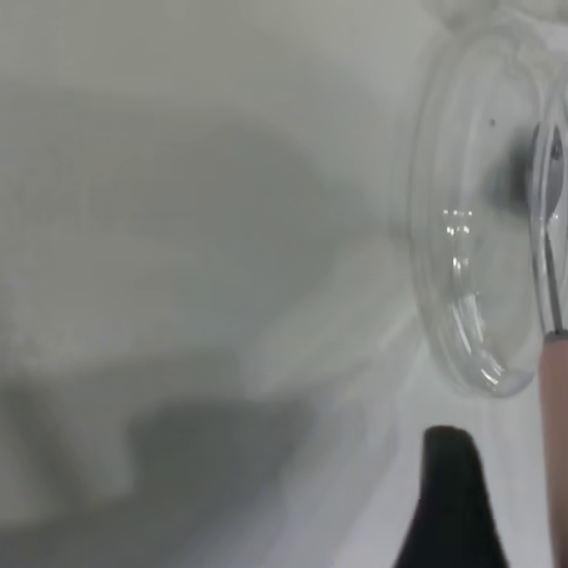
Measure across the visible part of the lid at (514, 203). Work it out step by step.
Physical size ≈ 10.4 cm
Opposite edges: (499, 395), (528, 30)
Size in pixels = √((528 − 499)² + (395 − 30)²) = 366 px
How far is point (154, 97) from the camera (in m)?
0.10
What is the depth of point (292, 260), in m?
0.13
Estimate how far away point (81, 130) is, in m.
0.09
